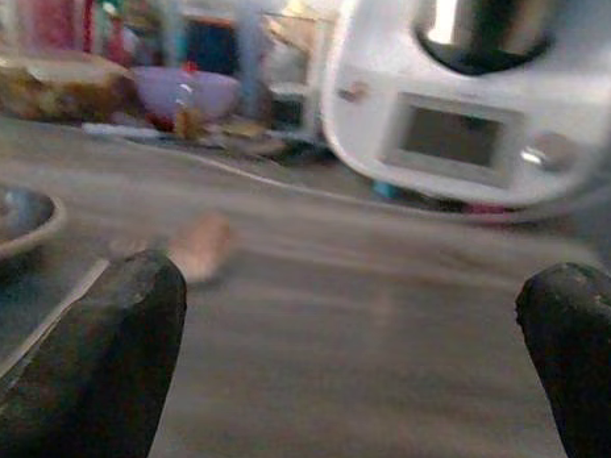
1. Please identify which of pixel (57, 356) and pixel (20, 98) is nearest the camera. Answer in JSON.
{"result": "pixel (57, 356)"}
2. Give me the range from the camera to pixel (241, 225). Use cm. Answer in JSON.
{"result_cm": 40.5}
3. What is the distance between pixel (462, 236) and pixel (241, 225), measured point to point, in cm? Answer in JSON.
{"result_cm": 18.9}
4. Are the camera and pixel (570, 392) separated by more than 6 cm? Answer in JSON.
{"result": true}
